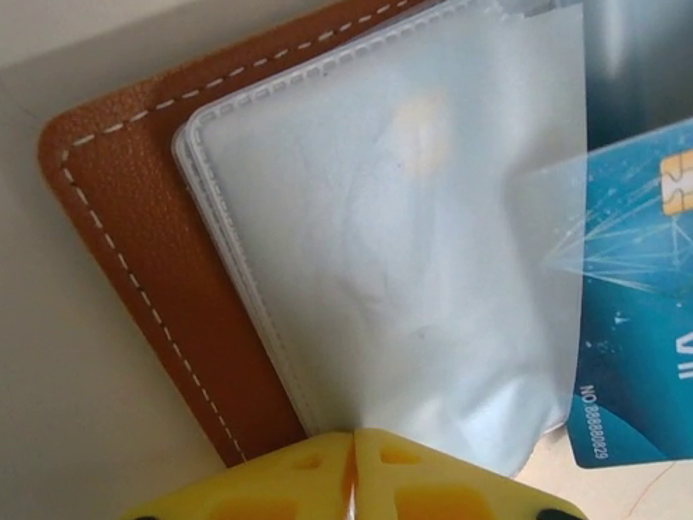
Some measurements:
Find how much deeper the blue credit card near (676, 307) is than the brown card holder near (127, 223) in this image.
A. 7.3 centimetres
B. 3.4 centimetres
B. 3.4 centimetres
How far from the camera would you say the surface at (91, 117) is?
A. 3.5 centimetres
B. 1.1 centimetres
C. 6.2 centimetres
D. 2.0 centimetres
C. 6.2 centimetres
Checking: how far is the surface at (332, 69) from my camera right now?
A. 7.0 centimetres
B. 12.6 centimetres
A. 7.0 centimetres
Depth reading at the surface at (665, 187)?
A. 61.0 centimetres
B. 32.1 centimetres
C. 8.9 centimetres
D. 16.8 centimetres
C. 8.9 centimetres
In the actual world, the brown card holder near (127, 223) is how far from the blue credit card near (676, 307)?
A. 94.6 centimetres
B. 20.3 centimetres
C. 9.4 centimetres
D. 43.8 centimetres
C. 9.4 centimetres
